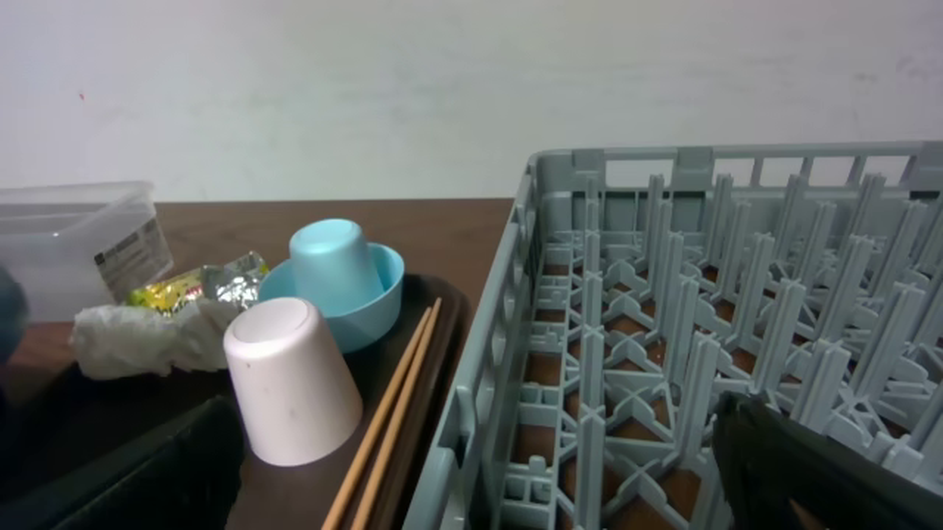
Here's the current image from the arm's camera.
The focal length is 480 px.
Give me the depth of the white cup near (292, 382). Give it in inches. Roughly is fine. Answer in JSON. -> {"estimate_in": 10}
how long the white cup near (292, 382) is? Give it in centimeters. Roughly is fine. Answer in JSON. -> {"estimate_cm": 10}
